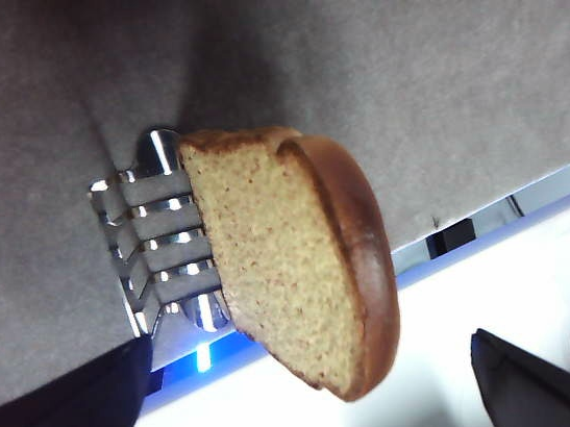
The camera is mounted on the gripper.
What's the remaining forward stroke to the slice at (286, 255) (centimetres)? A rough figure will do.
~5 cm
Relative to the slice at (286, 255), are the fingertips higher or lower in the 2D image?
lower
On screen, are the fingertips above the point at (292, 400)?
yes
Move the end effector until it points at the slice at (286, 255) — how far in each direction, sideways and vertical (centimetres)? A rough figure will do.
1 cm to the left, then 1 cm up
